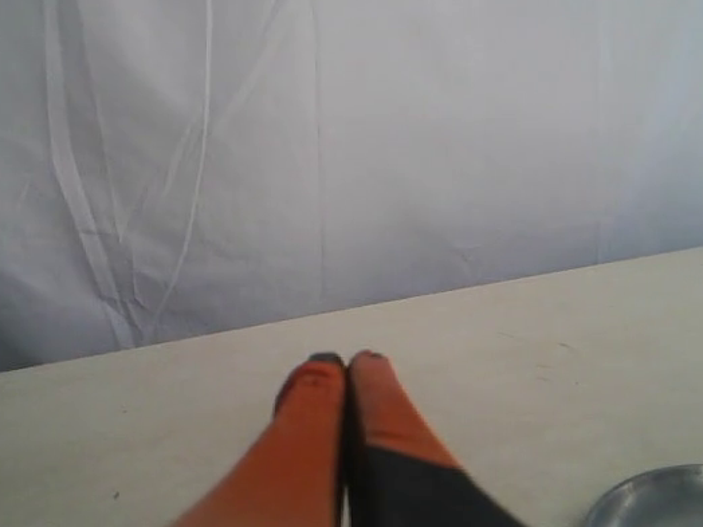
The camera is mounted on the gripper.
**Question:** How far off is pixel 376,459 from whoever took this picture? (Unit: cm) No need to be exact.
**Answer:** 8 centimetres.

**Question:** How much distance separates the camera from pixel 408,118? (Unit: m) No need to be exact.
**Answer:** 0.83 metres.

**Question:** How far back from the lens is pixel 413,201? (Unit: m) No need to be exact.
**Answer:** 0.87 metres.

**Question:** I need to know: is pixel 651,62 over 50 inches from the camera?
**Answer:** No.

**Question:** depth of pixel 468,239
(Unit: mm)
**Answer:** 925 millimetres.

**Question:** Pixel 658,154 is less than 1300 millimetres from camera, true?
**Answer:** Yes.

